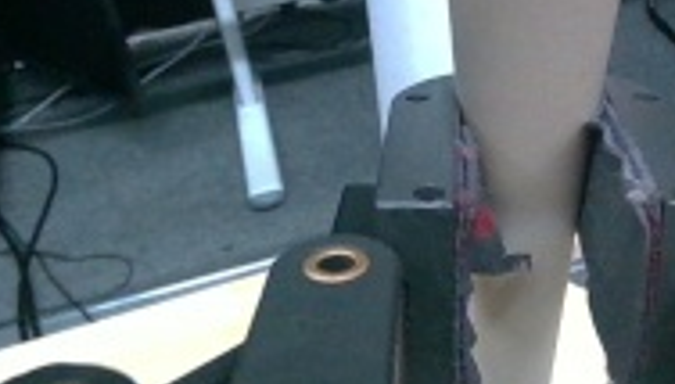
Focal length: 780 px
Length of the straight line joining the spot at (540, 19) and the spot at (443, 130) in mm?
Around 18 mm
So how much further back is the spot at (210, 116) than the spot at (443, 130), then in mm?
Around 1597 mm
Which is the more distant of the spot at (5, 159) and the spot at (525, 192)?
The spot at (5, 159)
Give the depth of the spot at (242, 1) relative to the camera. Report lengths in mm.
Around 1545 mm
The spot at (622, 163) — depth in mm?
Around 82 mm
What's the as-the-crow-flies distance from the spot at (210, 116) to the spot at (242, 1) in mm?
Around 268 mm
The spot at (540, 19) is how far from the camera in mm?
Around 78 mm
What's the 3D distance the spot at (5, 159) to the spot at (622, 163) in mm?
Around 1747 mm
